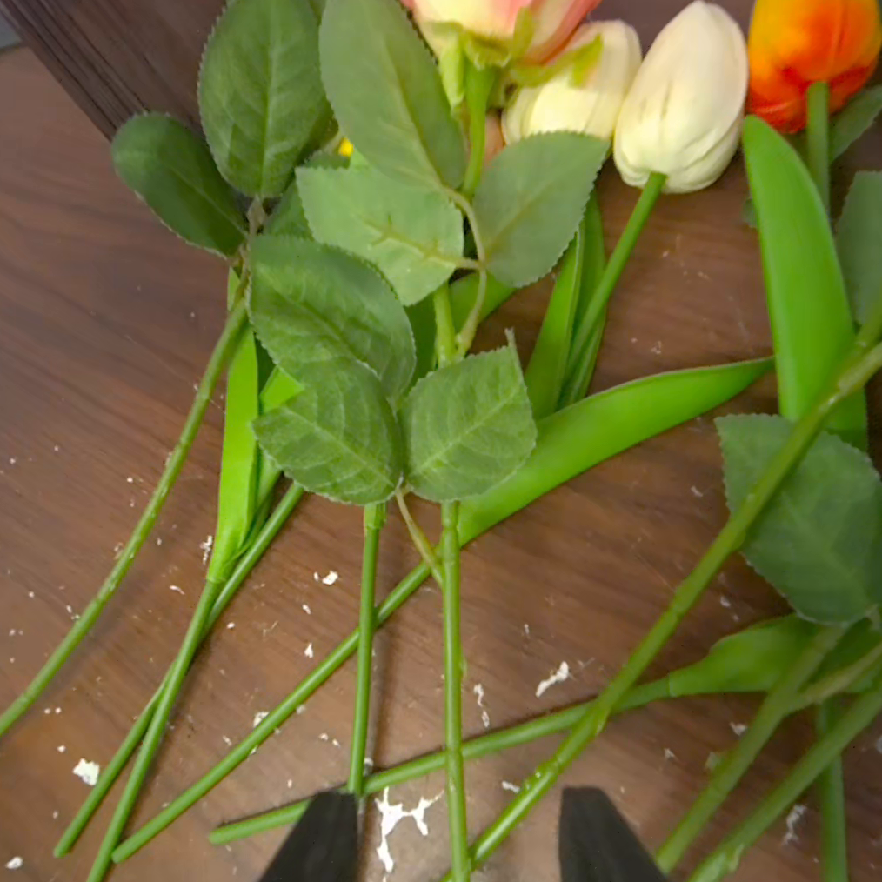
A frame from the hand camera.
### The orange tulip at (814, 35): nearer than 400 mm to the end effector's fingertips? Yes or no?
yes

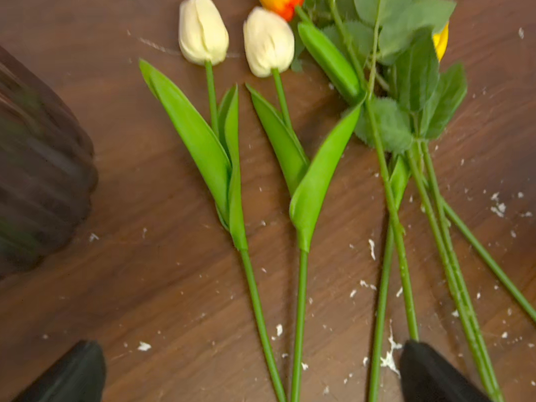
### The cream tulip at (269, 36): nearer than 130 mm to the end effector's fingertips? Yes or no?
no

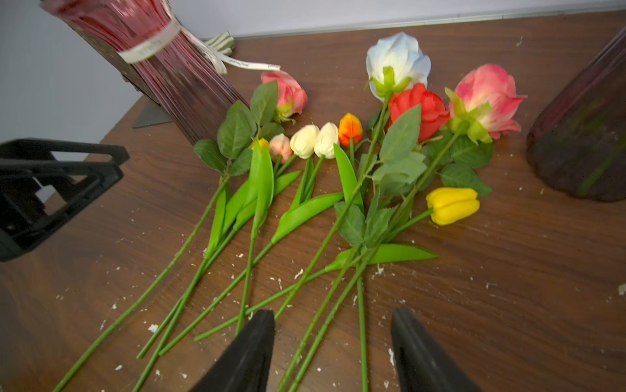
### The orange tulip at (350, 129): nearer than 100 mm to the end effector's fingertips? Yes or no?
no

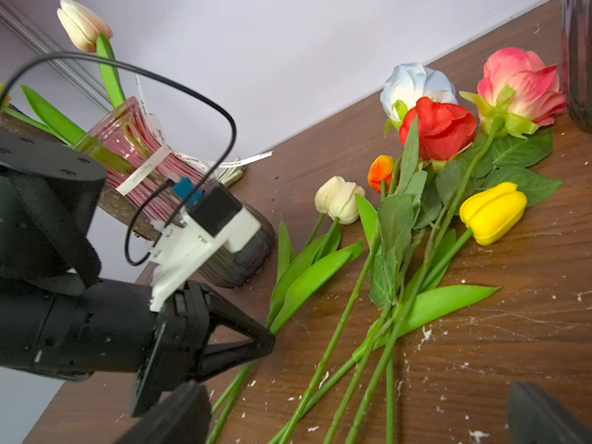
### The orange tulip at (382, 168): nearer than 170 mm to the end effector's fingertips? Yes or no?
no

